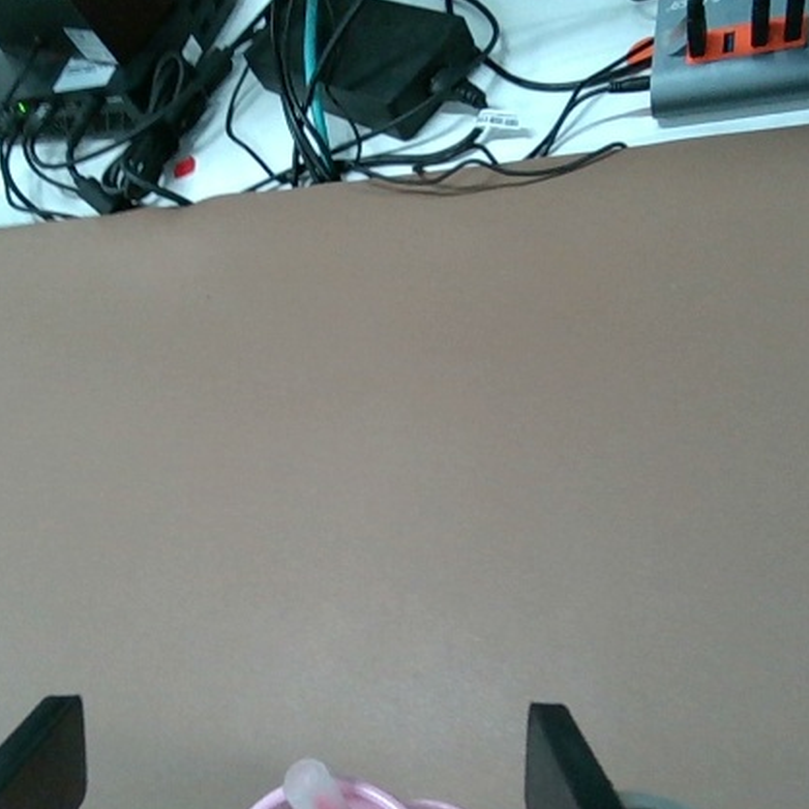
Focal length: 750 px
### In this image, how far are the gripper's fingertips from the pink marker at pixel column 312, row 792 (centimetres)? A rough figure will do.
9 cm from the fingertips.

